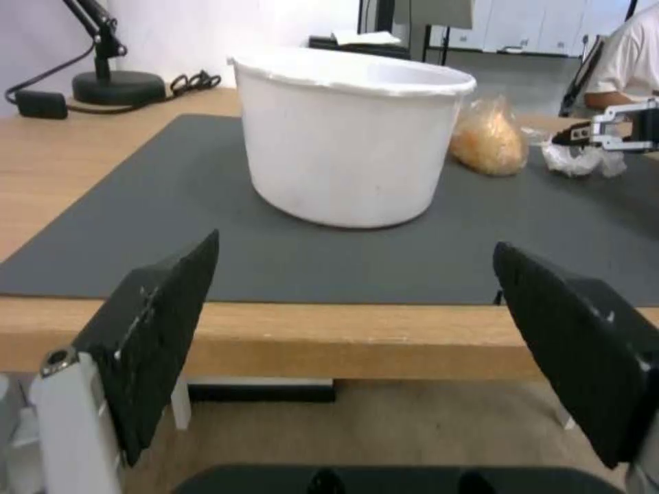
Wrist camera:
farther from lens, the spot at pixel (451, 238) or the spot at pixel (283, 431): the spot at pixel (283, 431)
the spot at pixel (22, 357) observed depth: 18.9 cm
estimated depth of the spot at pixel (270, 450): 100.4 cm
range to the spot at pixel (636, 374): 6.8 cm
the spot at pixel (453, 393) z distance from camera: 122.6 cm
camera depth of the spot at pixel (314, 422): 108.2 cm
3D distance between the spot at pixel (314, 422) and the spot at pixel (22, 357): 98.0 cm
range the spot at pixel (453, 393) to the spot at pixel (270, 450): 67.5 cm
